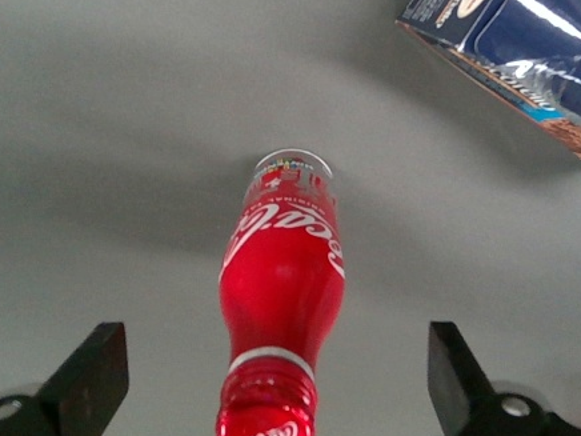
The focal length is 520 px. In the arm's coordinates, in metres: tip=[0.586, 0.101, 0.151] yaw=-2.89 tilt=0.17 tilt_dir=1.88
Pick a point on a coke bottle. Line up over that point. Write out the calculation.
Coke bottle: pixel (281, 267)
Where the gripper would land: (277, 274)
Error right in the image ≈ 0.002 m
Error up in the image ≈ 0.000 m
Image right, in the arm's axes = (cos(yaw), sin(yaw)) = (cos(-2.89), sin(-2.89)) = (-0.969, -0.249)
Image up, in the arm's axes = (-sin(yaw), cos(yaw)) = (0.249, -0.969)
Move = error right × image right + error up × image up = 0.002 × (-0.969, -0.249) + 0.000 × (0.249, -0.969) = (-0.002, 0.000) m
Goal = tip + move = (0.586, 0.101) + (-0.002, 0.000) = (0.584, 0.101) m
Distance to move = √((-0.002)² + 0.000²) = 0.002 m
Lined up to begin with (within 0.02 m)? 0.002 < 0.02, so yes
